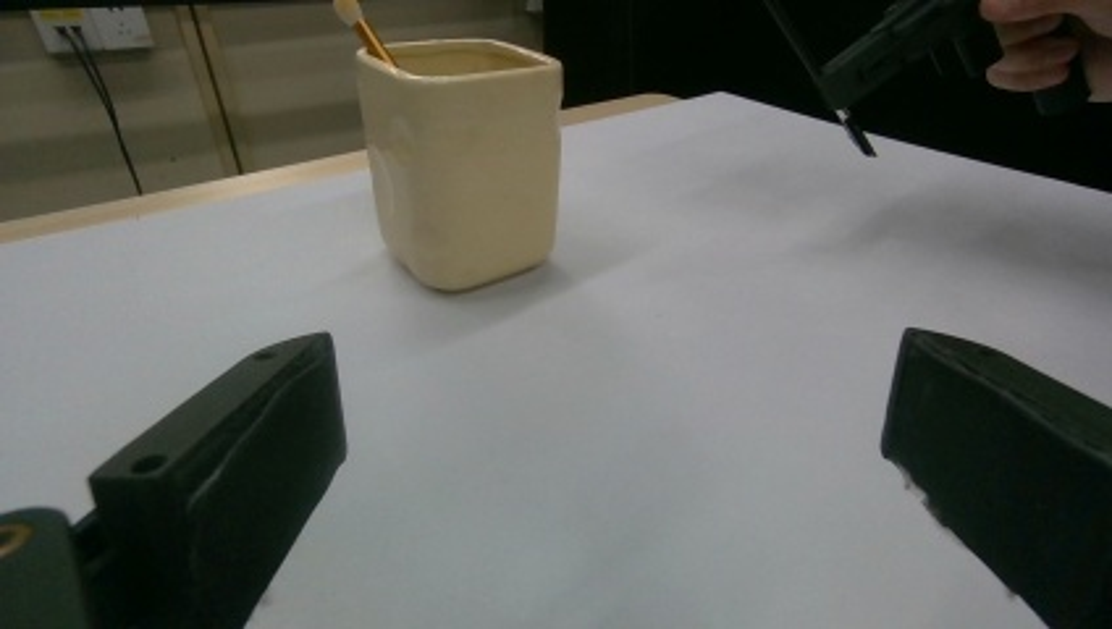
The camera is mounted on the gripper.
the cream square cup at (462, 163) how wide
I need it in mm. 96mm
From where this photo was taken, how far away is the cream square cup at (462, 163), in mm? 257mm
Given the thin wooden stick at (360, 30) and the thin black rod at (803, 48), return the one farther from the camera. The thin black rod
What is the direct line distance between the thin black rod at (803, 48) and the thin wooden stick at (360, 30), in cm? 24.6cm
